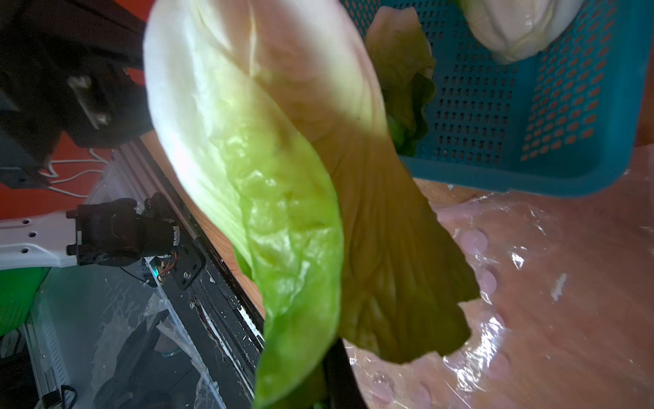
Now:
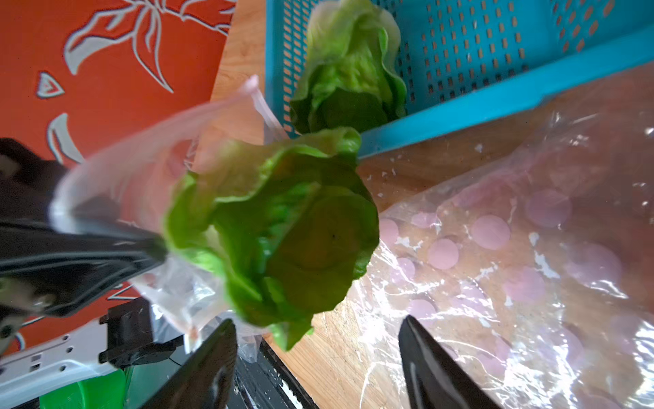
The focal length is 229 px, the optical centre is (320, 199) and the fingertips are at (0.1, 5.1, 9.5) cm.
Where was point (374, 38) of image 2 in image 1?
[418, 91]
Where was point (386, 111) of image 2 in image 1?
[405, 137]
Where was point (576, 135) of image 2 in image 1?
[505, 206]
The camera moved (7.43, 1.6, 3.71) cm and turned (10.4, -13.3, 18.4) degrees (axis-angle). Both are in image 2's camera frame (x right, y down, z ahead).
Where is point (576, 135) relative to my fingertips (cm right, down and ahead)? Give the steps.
Match in image 1: (505, 206)
Lens distortion: small
Without the rotation = (505, 206) rotated by (-10.4, 13.3, -18.4) degrees = (611, 170)
Shift in x = 611 - 576 = 35 px
Pixels from centre = 611 - 320 = 291 px
Depth = (focal length · move right - pixels from centre · move ahead) / shift = (229 · 7.43 - 291 · 3.71) / 35 = (1701.47 - 1079.61) / 35 = 621.86 / 35 = 17.8 cm
Right of the camera ≈ 20.0 cm
Down from the camera ≈ -4.6 cm
Offset = (right, down, depth) - fingertips = (20.0, -4.6, 17.8) - (0.1, 5.1, 9.5) = (19.9, -9.7, 8.3) cm
Between the fingers? no
